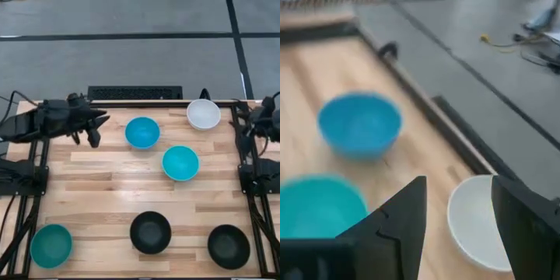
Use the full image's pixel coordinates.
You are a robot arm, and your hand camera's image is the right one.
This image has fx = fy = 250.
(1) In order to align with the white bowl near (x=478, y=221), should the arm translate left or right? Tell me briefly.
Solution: That's right.
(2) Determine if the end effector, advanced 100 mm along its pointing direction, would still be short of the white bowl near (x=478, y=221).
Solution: yes
